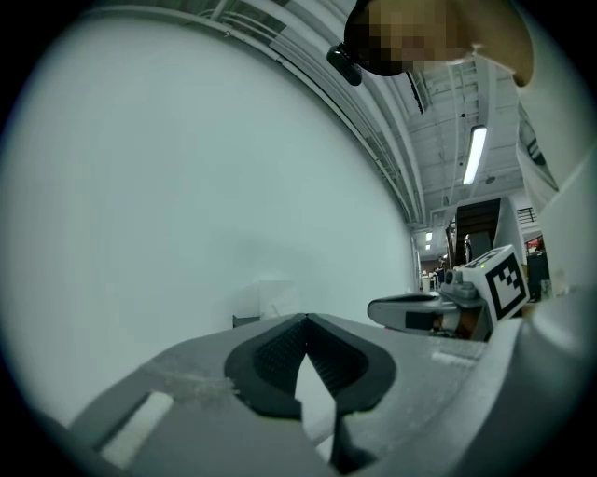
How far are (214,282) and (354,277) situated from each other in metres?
0.690

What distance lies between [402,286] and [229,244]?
231.4 cm

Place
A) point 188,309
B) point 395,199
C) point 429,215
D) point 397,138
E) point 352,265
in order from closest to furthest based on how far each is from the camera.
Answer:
point 188,309, point 352,265, point 397,138, point 395,199, point 429,215

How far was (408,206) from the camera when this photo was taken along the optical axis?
230.6 cm

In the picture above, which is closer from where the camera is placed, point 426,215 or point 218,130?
point 218,130

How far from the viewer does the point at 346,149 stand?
100.3 cm

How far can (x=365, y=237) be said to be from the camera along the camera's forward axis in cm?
93.0

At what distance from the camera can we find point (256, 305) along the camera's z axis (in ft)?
1.198

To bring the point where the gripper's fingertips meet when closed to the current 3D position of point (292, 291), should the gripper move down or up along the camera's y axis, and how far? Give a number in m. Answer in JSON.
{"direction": "down", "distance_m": 0.075}

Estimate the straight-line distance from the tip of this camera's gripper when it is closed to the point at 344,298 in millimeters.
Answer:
642

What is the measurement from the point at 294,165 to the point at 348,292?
66.7 centimetres

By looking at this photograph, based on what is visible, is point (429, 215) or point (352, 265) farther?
point (429, 215)

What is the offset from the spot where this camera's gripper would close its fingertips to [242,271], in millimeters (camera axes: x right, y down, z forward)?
(-159, 29, 244)

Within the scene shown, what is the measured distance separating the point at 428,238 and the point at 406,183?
295.2 centimetres

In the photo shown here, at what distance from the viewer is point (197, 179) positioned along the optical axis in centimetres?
29.8

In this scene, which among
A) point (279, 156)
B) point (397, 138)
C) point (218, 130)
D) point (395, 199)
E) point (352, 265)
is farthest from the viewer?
point (395, 199)

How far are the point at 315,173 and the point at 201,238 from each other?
1.854ft

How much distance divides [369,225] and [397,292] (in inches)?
45.66

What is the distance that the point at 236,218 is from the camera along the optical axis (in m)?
0.362

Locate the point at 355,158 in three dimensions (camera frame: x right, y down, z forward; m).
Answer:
(0.496, -0.727, 1.100)

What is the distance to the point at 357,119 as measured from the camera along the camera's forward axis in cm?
107.3

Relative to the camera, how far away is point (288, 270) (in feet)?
1.499

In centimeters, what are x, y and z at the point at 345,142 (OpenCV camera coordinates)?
(38.8, -83.9, 102.4)

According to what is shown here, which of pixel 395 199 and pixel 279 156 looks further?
pixel 395 199

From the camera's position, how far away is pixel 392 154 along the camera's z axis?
4.569ft

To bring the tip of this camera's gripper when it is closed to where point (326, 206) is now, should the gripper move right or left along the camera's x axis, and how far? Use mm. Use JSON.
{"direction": "right", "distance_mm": 116}

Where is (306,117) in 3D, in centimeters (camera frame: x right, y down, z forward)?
(3.9, -74.5, 69.4)
